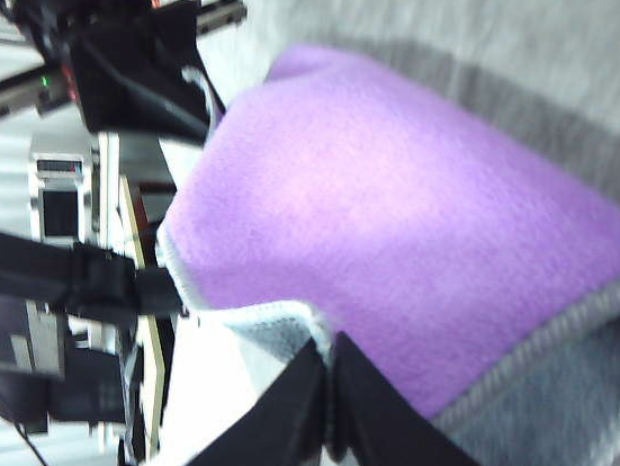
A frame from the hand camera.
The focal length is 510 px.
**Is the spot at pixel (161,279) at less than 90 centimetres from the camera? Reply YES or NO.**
YES.

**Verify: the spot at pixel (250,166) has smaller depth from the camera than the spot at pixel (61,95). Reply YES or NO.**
YES.

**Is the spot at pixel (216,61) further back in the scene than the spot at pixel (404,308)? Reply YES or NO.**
YES.

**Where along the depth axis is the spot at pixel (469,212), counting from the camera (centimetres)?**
14.2

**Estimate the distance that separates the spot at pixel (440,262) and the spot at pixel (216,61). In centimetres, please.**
40.8

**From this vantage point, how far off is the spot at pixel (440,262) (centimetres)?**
14.1

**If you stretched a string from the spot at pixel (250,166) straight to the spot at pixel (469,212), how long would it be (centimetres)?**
8.6

